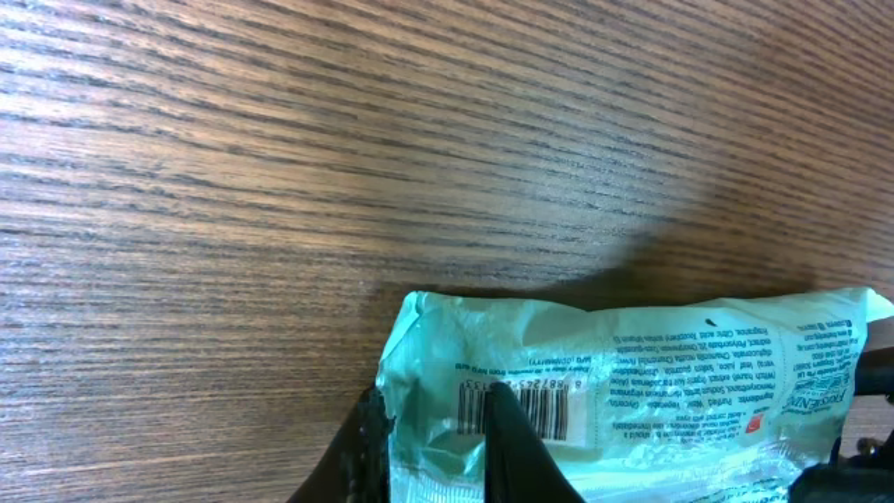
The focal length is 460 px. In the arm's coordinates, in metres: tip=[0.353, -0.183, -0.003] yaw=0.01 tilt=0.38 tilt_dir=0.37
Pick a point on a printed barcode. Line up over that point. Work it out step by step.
Printed barcode: pixel (552, 410)
Going straight down, the gripper lands at: (444, 412)
Gap right in the image ≈ 0.023 m
Gap up in the image ≈ 0.000 m
Image right, in the arm's axes = (cos(yaw), sin(yaw)) = (cos(0.01), sin(0.01)) = (1.000, 0.010)
Image up, in the arm's axes = (-sin(yaw), cos(yaw)) = (-0.010, 1.000)
Move = gap right * image right + gap up * image up = 0.023 * (1.000, 0.010) + 0.000 * (-0.010, 1.000) = (0.023, 0.000) m
Target = tip + move = (0.353, -0.183) + (0.023, 0.000) = (0.376, -0.183) m
Length of the move = sqrt(0.023^2 + 0.000^2) = 0.023 m
Lined up before moving (within 0.02 m)? 0.023 >= 0.02, so no
